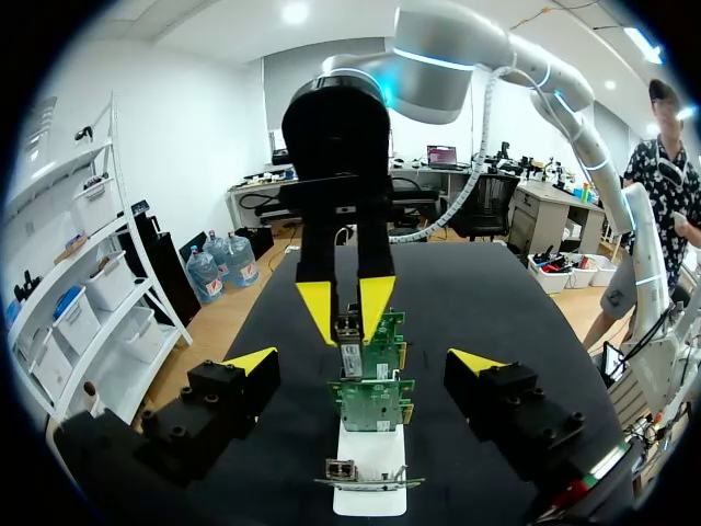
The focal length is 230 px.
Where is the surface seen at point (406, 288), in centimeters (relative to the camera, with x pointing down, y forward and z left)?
(4.5, 49.5, -9.9)

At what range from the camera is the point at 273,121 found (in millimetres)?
2651

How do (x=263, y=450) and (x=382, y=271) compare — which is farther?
(x=263, y=450)

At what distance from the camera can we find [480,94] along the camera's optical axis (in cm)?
206.6

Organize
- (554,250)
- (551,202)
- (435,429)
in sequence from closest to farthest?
(435,429) → (551,202) → (554,250)

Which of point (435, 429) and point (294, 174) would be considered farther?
point (294, 174)

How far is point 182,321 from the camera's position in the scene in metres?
1.38

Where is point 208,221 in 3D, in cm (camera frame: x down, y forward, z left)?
(-50.8, 210.5, 168.1)

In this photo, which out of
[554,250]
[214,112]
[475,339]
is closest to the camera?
[475,339]

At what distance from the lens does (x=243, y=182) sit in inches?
98.86

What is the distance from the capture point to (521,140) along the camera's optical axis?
7.126 feet

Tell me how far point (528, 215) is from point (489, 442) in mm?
1934

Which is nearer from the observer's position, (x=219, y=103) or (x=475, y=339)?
(x=475, y=339)

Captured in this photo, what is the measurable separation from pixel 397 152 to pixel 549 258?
2211 millimetres

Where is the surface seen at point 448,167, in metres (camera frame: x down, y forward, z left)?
(-1.113, 2.245, -0.963)

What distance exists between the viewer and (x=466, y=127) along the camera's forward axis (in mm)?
2362

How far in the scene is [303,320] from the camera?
0.43 m

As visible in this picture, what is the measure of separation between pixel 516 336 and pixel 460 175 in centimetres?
243.0

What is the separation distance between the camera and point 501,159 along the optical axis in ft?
5.33

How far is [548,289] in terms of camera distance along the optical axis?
4.641 ft

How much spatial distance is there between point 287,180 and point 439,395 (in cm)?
248.3

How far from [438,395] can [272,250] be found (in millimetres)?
2490

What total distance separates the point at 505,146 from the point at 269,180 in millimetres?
2495
